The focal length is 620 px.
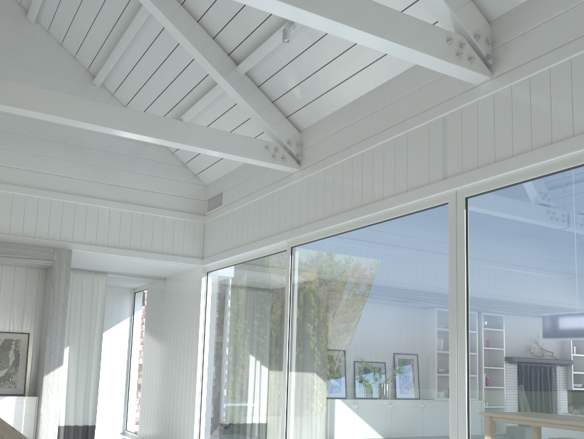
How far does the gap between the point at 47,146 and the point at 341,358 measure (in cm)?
428

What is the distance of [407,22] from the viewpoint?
3.88m

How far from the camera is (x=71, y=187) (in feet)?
23.6

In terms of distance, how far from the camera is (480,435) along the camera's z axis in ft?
12.5

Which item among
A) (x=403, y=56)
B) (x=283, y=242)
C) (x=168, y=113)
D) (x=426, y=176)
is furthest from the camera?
(x=168, y=113)

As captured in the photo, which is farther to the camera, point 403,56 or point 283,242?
point 283,242

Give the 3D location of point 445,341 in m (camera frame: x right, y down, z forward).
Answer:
(1.04, 0.82, 4.20)

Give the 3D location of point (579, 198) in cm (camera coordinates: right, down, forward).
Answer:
(158, -11, 354)

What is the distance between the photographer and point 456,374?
4.05m

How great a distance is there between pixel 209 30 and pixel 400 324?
320 cm

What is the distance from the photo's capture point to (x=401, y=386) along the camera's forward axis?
14.7ft

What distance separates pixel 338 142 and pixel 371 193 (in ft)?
2.43

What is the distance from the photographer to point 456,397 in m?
4.01

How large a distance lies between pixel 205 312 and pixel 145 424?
2.44 metres

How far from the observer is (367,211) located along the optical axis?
510 cm

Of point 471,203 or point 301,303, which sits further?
point 301,303

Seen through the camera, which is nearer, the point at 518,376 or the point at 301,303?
the point at 518,376

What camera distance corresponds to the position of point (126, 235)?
744 cm

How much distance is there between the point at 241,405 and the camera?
6613mm

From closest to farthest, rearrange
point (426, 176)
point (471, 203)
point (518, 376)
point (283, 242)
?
point (518, 376) → point (471, 203) → point (426, 176) → point (283, 242)

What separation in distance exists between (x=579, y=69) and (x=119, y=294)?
834 cm

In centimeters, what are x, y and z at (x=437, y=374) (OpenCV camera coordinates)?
(99, 105, 421)

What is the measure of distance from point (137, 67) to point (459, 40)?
4.01m
